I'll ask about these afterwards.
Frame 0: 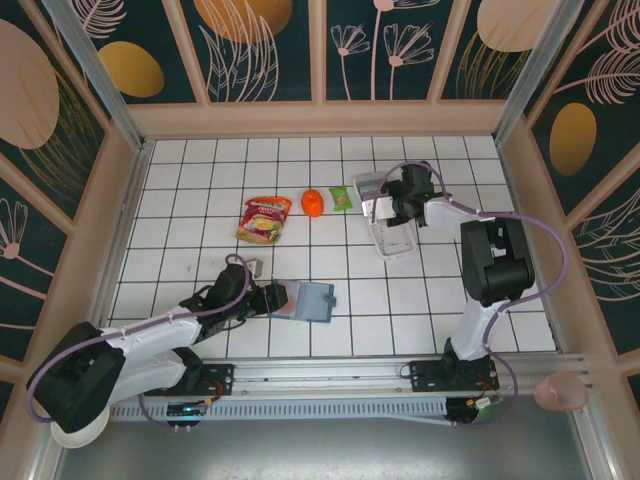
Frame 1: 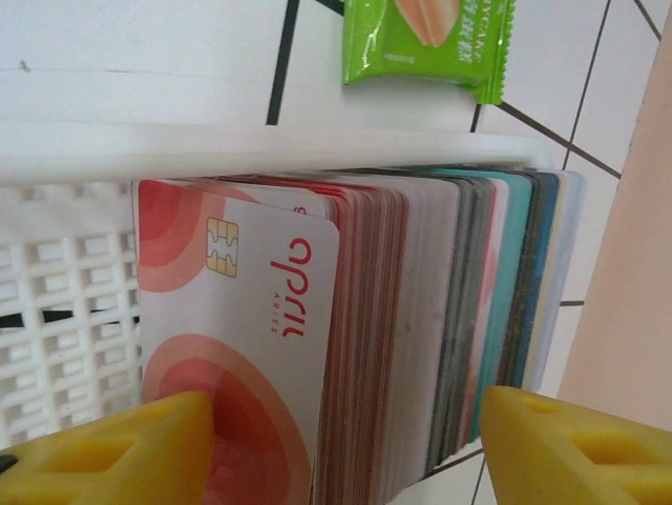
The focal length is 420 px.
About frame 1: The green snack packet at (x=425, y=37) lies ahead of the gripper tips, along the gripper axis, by 8.4 cm.
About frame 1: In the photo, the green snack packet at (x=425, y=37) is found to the right of the gripper.
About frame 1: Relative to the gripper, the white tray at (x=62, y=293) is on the left.
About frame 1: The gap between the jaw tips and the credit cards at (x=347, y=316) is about 2.7 cm.
